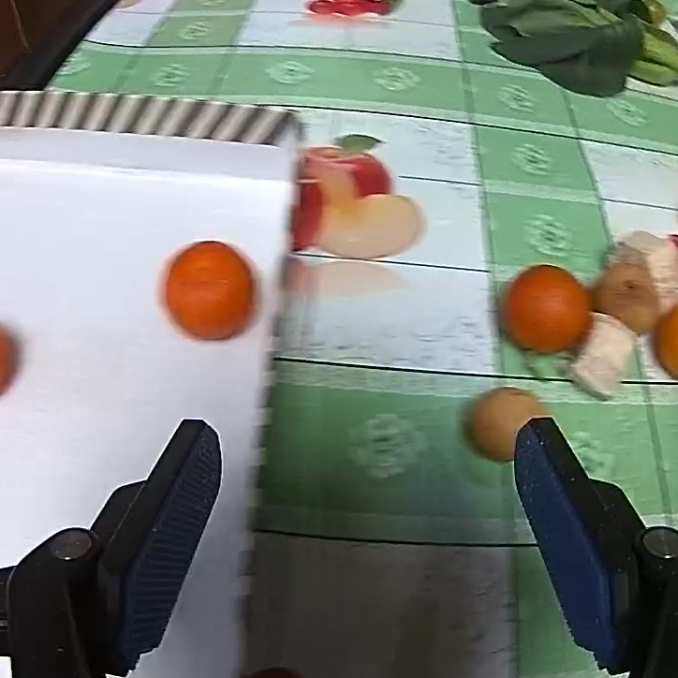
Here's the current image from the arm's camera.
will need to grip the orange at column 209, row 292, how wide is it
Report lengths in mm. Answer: Roughly 31 millimeters.
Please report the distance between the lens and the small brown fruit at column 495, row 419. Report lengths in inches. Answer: Its depth is about 6.6 inches.
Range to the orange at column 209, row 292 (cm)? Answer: 17.6 centimeters from the camera.
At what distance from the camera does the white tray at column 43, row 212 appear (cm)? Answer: Estimated at 21.4 centimeters.
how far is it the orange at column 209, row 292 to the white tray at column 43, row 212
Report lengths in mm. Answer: About 99 millimeters apart.
